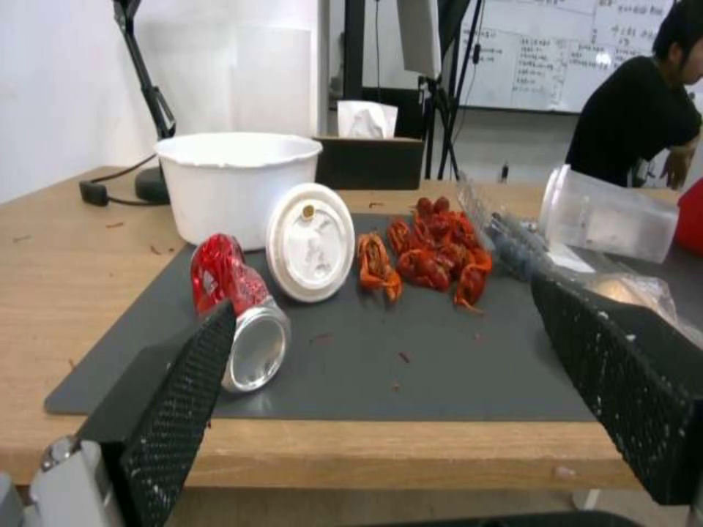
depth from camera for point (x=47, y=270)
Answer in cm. 41.3 cm
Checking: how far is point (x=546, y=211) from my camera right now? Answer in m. 0.496 m
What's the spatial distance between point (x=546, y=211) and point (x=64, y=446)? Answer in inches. 21.6 in
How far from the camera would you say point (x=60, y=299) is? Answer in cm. 36.3 cm
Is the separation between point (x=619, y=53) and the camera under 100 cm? no
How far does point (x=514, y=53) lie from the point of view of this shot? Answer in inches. 94.4 in
